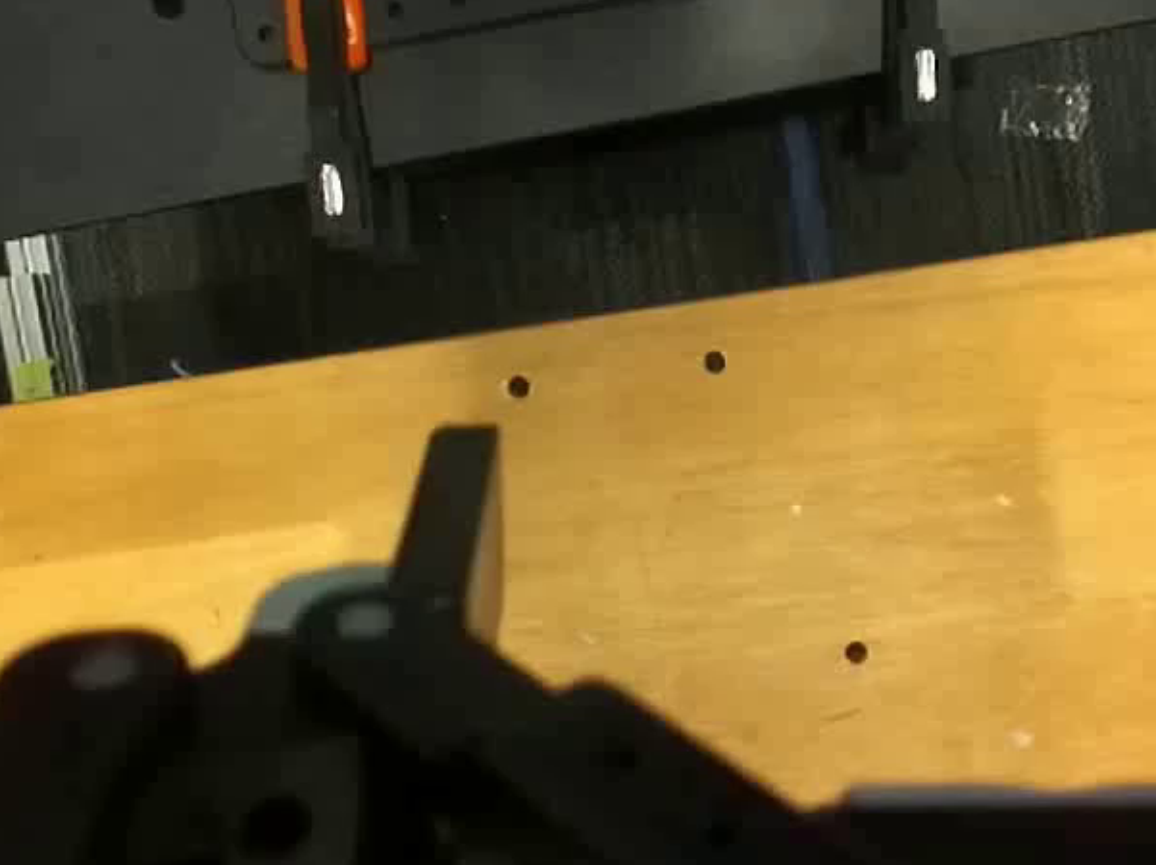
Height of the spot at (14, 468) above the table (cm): 0.0
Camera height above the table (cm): 57.0
